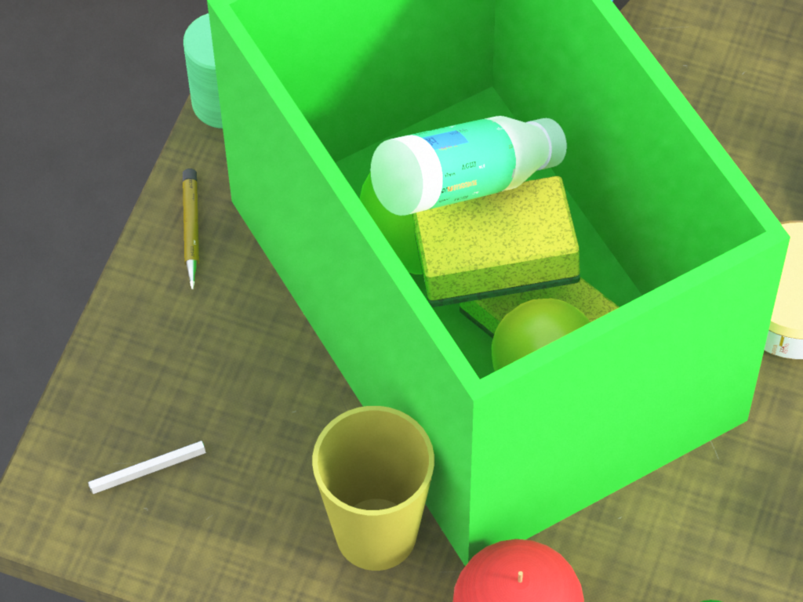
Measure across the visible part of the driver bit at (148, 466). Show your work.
Actual span ≈ 7.4 cm
Edges: (89, 488), (204, 446)
Apparent span = √((204 - 89)² + (488 - 446)²) = 122 px
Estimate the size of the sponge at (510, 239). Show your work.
Actual span ≈ 9.3 cm
Edges: (419, 256), (573, 228)
Apparent span = √((573 - 419)² + (256 - 228)²) = 157 px
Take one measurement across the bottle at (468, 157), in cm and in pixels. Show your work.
Actual span ≈ 4.4 cm
Edges: (460, 124), (477, 196)
Apparent span = √((477 - 460)² + (196 - 124)²) = 74 px
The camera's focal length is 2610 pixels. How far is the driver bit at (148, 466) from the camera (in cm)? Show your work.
Distance from the camera = focal length × actual span / apparent span = 2610 × 7.4 / 122 = 158.3 cm
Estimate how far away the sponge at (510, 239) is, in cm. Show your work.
Distance from the camera = focal length × actual span / apparent span = 2610 × 9.3 / 157 = 154.6 cm
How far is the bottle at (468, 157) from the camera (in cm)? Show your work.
Distance from the camera = focal length × actual span / apparent span = 2610 × 4.4 / 74 = 155.2 cm
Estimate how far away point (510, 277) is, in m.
1.551
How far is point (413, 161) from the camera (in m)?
1.494
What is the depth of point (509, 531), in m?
1.548
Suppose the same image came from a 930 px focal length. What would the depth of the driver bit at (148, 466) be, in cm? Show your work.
Distance from the camera = focal length × actual span / apparent span = 930 × 7.4 / 122 = 56.4 cm
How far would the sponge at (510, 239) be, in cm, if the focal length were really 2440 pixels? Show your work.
Distance from the camera = focal length × actual span / apparent span = 2440 × 9.3 / 157 = 144.5 cm
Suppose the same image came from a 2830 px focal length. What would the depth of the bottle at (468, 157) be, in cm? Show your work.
Distance from the camera = focal length × actual span / apparent span = 2830 × 4.4 / 74 = 168.3 cm
